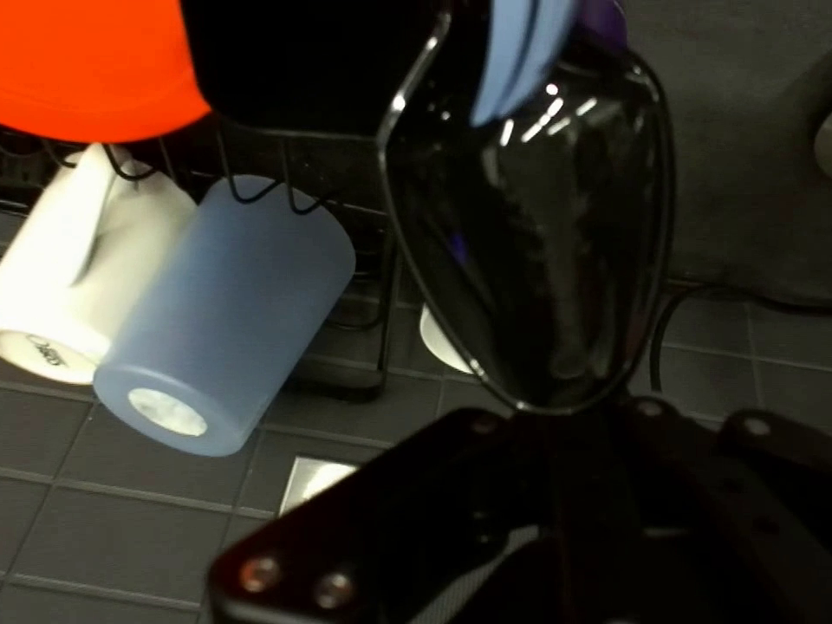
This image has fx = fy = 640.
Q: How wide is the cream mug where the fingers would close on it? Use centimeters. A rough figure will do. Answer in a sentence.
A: To grasp the cream mug, the gripper must open about 7 centimeters.
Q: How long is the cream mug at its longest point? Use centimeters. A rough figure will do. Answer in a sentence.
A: The real-world length of the cream mug comes to approximately 11 centimeters.
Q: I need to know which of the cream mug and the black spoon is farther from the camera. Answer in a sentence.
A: Between the cream mug and the black spoon, the one lying at greater depth is the cream mug.
